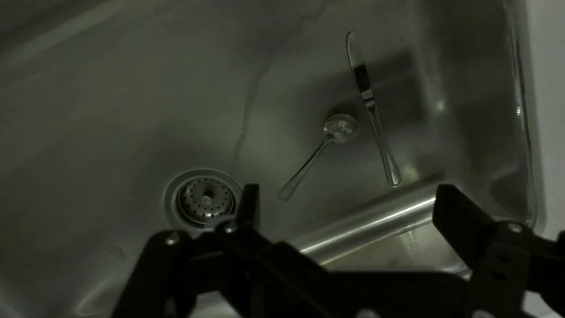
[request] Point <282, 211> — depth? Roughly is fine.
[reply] The camera is 46 cm from point <282, 211>.
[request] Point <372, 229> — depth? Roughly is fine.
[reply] The camera is 44 cm from point <372, 229>.
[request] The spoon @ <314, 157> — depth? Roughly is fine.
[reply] The camera is 42 cm from the spoon @ <314, 157>.
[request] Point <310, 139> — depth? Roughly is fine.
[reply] The camera is 42 cm from point <310, 139>.
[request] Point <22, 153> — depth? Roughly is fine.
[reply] The camera is 39 cm from point <22, 153>.
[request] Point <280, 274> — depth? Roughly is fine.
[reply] The camera is 8 cm from point <280, 274>.
